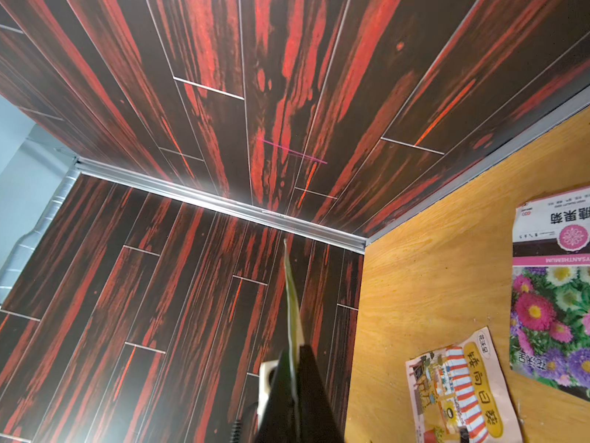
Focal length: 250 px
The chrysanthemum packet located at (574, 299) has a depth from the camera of 23.2 cm.
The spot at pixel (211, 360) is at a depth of 68.1 cm.
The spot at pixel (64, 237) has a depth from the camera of 71.8 cm.
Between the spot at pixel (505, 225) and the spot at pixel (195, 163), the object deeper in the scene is the spot at pixel (195, 163).
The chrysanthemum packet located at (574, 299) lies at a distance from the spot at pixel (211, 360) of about 72.2 cm.
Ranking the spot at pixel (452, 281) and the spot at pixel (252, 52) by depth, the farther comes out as the spot at pixel (452, 281).
